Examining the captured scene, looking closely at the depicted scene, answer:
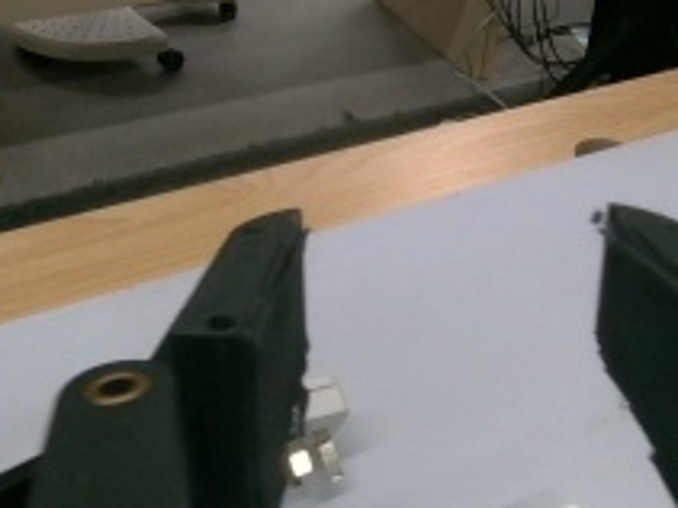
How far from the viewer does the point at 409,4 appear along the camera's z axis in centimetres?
194.2

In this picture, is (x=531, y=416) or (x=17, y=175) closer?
(x=531, y=416)

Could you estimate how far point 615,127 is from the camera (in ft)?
1.744

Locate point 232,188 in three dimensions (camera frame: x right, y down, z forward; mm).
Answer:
(-69, -44, 465)

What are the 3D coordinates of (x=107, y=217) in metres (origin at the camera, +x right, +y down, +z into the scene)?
(-0.143, -0.023, 0.442)

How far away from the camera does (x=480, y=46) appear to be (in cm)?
173.7

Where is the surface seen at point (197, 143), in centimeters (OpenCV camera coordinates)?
(-30.5, -24.3, 153.4)

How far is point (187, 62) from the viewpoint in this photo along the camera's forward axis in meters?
1.794

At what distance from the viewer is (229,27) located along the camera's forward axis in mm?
1943

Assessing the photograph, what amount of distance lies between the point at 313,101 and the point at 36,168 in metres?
0.626

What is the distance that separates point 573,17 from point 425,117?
53.1 centimetres

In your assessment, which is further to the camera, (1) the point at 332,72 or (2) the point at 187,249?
(1) the point at 332,72

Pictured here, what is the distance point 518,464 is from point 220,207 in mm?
247

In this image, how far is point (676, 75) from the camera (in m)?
0.595

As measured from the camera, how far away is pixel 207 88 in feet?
5.575

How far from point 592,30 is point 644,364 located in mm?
1593

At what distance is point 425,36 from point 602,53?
1.886 feet

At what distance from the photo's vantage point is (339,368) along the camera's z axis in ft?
1.093

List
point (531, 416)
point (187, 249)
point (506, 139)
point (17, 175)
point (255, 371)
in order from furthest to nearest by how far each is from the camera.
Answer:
point (17, 175) > point (506, 139) > point (187, 249) > point (531, 416) > point (255, 371)

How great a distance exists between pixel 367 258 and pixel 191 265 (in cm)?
10.4

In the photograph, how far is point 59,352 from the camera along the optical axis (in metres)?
0.337

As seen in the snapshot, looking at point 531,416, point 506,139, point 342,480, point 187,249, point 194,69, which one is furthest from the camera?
point 194,69

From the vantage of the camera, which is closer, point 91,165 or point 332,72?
point 91,165
